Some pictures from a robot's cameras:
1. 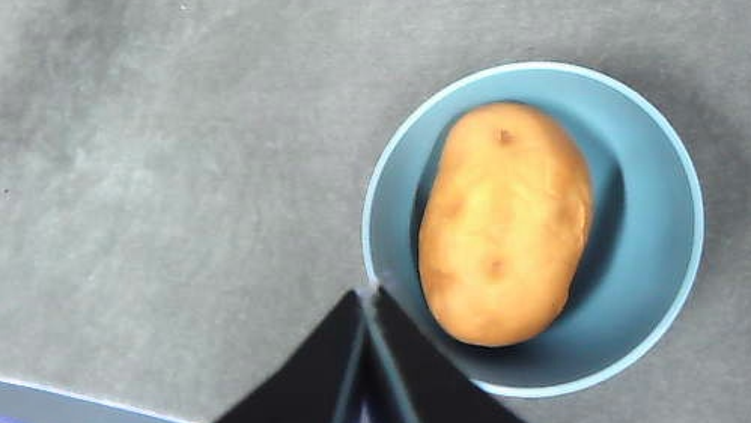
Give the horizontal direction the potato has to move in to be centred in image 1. Left.
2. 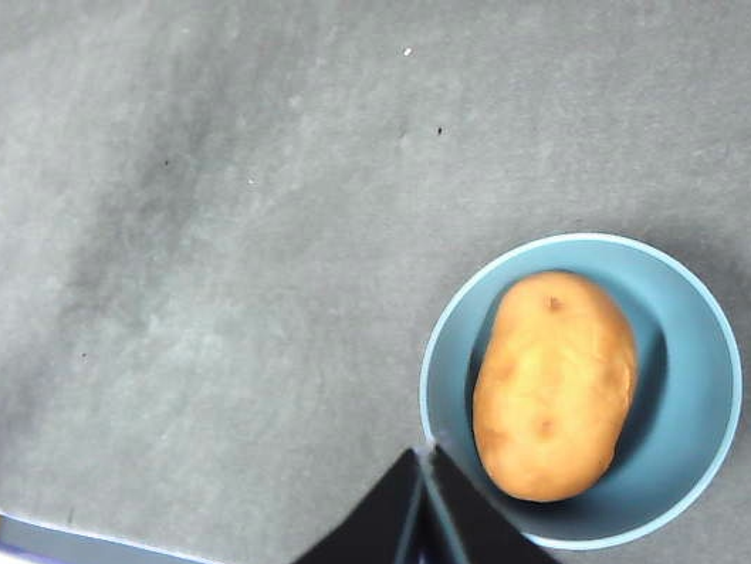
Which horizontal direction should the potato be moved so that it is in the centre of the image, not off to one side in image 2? Left.
